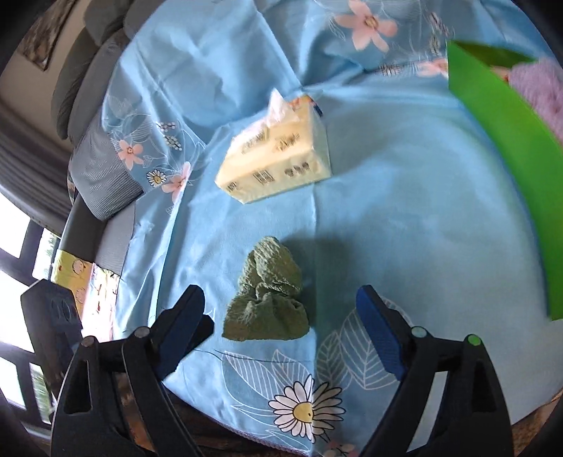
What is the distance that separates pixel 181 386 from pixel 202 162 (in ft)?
1.331

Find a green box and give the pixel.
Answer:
(510, 151)

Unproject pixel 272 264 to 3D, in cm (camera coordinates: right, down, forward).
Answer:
(-0.7, 2.6, 16.0)

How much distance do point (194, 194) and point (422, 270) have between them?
0.366 m

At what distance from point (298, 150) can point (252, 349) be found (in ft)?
0.619

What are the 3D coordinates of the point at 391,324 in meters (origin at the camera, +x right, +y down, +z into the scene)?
(0.045, 0.039, 0.075)

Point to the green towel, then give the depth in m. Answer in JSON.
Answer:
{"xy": [269, 304], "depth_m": 0.148}

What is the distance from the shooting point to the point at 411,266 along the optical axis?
14.0cm

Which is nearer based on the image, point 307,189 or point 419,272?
point 419,272

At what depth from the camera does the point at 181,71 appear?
0.966ft

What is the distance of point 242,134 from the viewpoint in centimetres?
24.8

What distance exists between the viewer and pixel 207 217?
1.018 feet

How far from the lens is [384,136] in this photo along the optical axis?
198 mm

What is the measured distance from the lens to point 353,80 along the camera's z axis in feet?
0.876

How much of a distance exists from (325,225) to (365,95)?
0.197m

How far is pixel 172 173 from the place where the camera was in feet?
1.632

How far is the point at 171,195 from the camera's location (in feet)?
1.532

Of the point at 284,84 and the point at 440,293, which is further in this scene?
the point at 284,84

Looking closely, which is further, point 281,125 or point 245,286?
point 281,125
